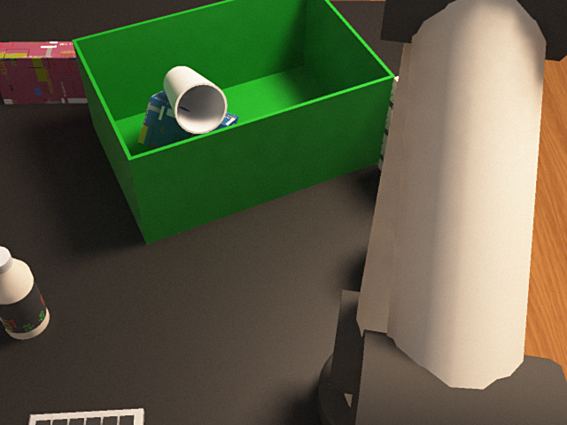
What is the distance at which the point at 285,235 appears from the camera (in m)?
1.022

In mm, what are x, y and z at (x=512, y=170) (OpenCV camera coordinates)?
(132, -24, 414)

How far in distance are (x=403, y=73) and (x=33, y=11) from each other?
3.421 ft

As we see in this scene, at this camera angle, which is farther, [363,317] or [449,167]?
[363,317]

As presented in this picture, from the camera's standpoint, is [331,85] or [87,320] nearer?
[87,320]

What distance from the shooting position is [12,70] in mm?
1131

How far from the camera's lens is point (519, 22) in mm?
418

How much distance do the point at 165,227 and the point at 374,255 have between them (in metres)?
0.439

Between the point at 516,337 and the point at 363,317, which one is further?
the point at 363,317

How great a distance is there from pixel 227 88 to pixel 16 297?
53.3 centimetres

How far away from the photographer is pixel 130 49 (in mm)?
1074

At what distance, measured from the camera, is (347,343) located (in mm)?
714

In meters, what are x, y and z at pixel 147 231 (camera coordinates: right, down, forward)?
(-0.187, 0.026, 0.989)

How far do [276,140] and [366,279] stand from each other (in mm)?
353

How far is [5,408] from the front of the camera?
850 mm

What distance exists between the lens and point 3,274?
0.824m

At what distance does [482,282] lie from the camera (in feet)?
1.333
